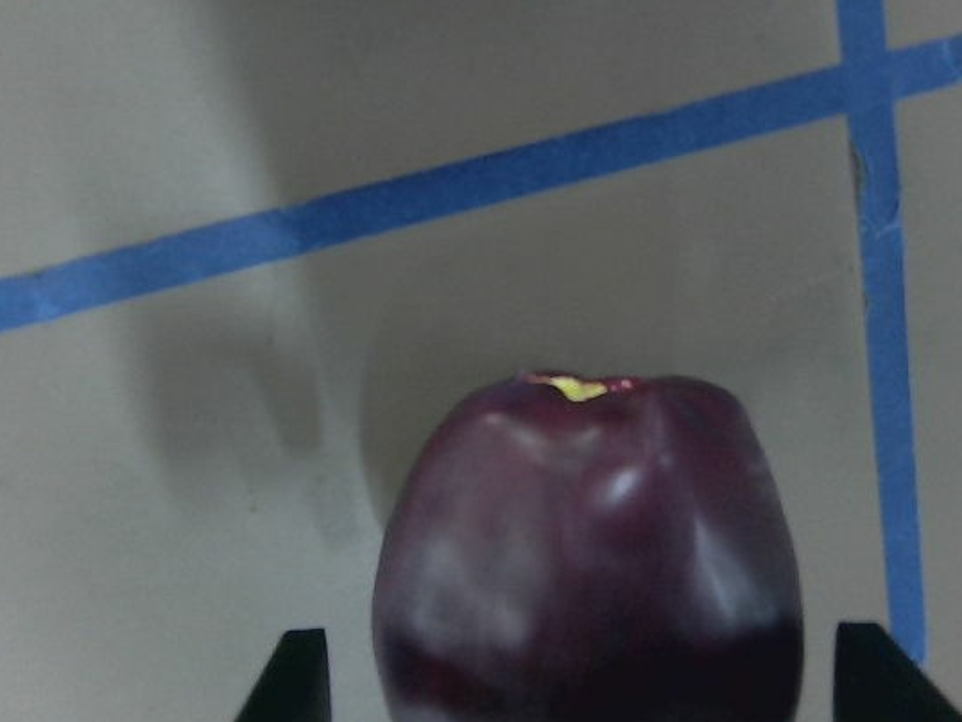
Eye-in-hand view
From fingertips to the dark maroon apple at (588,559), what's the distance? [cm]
3 centimetres
